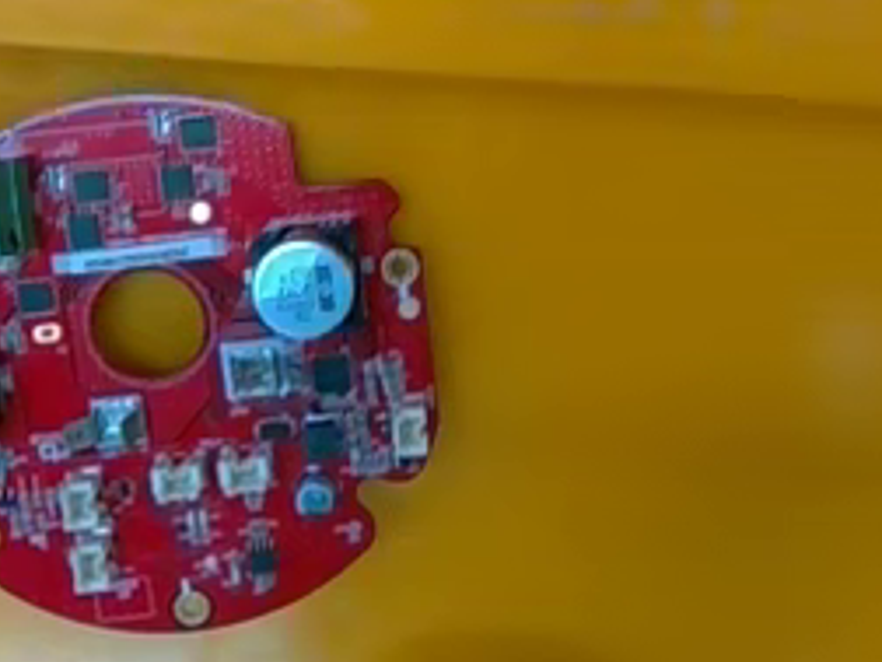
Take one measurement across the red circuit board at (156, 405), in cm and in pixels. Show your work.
Physical span ≈ 9.1 cm
Edges: (122, 98), (181, 624)
Span in the image = √((181 − 122)² + (624 − 98)²) = 529 px
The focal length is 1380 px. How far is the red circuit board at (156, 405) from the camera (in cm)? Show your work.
Distance = focal length × physical span ÷ span in the image = 1380 × 9.1 ÷ 529 = 23.7 cm
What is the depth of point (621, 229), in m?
0.235
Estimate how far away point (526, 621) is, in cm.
26.2
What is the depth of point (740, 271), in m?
0.239
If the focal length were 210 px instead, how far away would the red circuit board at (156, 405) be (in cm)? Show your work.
Distance = focal length × physical span ÷ span in the image = 210 × 9.1 ÷ 529 = 3.6 cm
